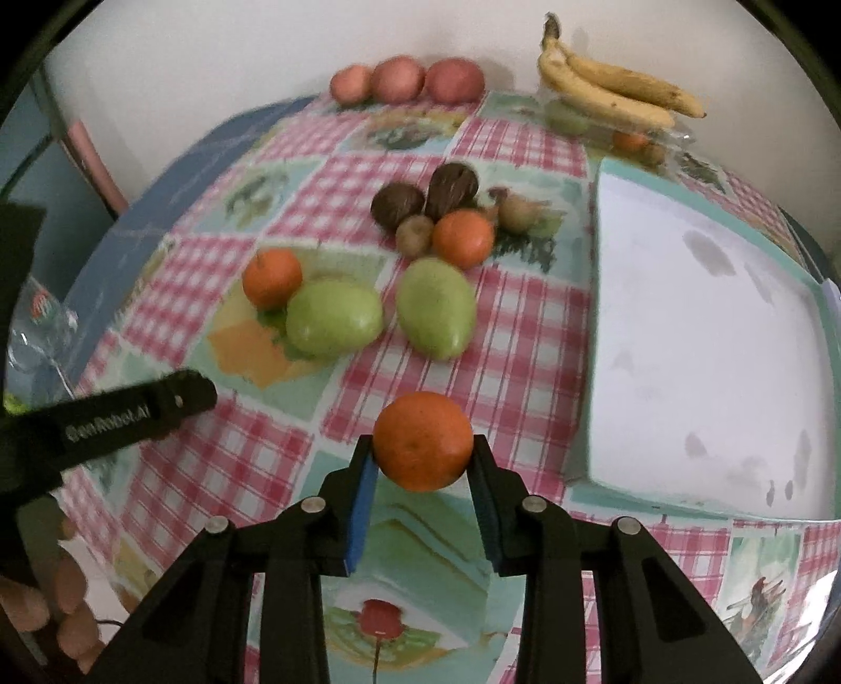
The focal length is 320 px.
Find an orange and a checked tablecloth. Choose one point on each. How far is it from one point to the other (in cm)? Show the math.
Orange: at (423, 441), depth ≈ 9.6 cm
Checked tablecloth: at (525, 327), depth ≈ 16.6 cm
Gap in the image plane ≈ 7.0 cm
Depth gap = 16.6 - 9.6 = 7.0 cm
Straight-line distance = √(gap in the image plane² + depth gap²) = √(7.0² + 7.0²) = 9.9 cm
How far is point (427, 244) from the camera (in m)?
0.181
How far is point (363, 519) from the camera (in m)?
0.080
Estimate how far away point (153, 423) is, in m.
0.131
